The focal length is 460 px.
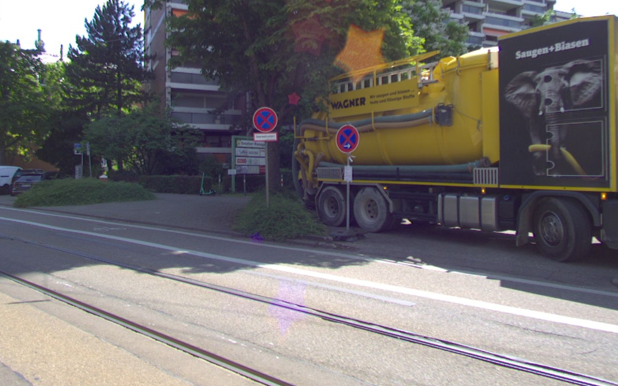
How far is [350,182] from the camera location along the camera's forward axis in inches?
452

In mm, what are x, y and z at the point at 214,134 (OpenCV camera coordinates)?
(-7203, -4354, 34747)

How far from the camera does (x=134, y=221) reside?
1369 centimetres

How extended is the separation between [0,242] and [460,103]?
9.74m

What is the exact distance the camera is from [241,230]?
11.1m

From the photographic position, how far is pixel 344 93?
11756mm

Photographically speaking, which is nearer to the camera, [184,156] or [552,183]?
[552,183]

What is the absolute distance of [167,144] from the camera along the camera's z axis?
26.7m

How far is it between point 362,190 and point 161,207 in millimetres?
9098

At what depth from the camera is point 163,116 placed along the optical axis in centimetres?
2900

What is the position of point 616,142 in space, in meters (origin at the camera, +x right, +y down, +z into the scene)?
(4.54, -0.74, 7.24)

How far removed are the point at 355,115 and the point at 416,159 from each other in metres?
2.05

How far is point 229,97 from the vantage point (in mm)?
28676

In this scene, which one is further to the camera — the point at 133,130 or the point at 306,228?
the point at 133,130

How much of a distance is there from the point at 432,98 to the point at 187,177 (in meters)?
16.8

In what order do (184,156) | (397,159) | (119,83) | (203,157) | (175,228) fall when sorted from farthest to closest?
(119,83), (203,157), (184,156), (175,228), (397,159)

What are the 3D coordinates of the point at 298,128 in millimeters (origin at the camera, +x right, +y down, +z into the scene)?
(-302, -1803, 13336)

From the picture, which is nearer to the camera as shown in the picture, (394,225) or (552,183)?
(552,183)

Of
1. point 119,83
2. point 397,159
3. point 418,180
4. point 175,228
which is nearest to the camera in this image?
point 418,180

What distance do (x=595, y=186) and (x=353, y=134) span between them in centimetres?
435

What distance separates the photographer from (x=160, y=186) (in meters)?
25.8

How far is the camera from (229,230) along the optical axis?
11.4 metres

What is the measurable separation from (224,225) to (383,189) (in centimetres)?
434
